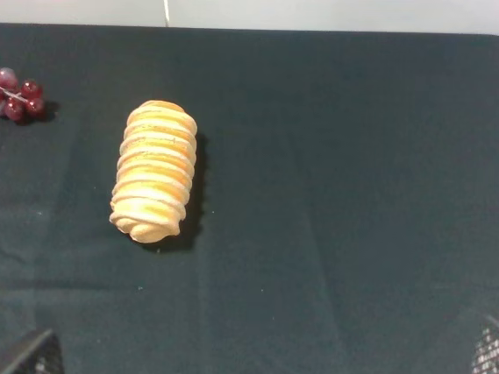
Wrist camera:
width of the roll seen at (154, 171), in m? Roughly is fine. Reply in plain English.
Side to side, the width of the roll seen at (154, 171) is about 0.07 metres.
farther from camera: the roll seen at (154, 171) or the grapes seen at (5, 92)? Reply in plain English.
Looking at the roll seen at (154, 171) and the grapes seen at (5, 92), the one further back is the grapes.
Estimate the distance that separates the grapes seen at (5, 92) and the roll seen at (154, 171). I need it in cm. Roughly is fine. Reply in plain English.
The actual distance between the grapes seen at (5, 92) and the roll seen at (154, 171) is close to 19 centimetres.
